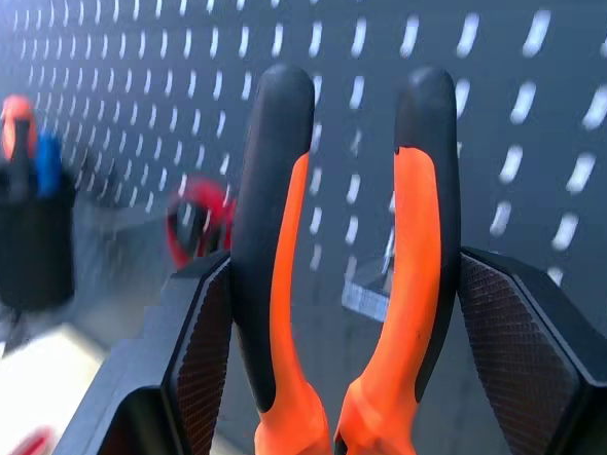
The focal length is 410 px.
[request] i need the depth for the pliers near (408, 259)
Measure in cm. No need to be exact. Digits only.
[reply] 9
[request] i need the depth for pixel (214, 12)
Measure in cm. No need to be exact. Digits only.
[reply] 19
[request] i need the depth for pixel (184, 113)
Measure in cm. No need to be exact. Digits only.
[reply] 22
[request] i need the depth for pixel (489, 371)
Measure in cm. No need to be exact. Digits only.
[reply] 8
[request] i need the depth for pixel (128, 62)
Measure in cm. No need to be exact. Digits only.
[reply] 24
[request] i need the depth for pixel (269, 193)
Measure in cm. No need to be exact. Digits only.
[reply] 9
